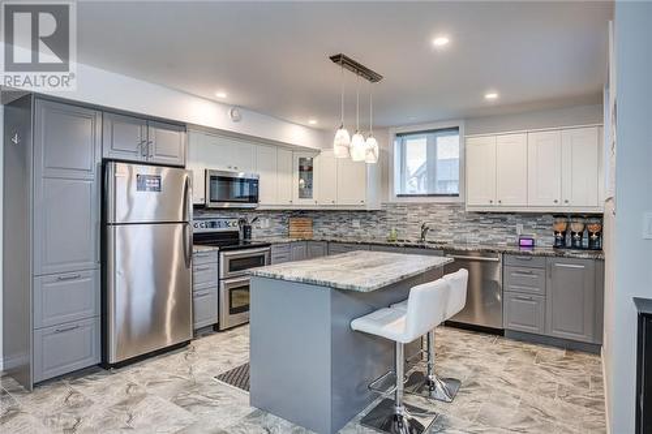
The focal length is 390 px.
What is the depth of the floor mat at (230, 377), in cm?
317.2
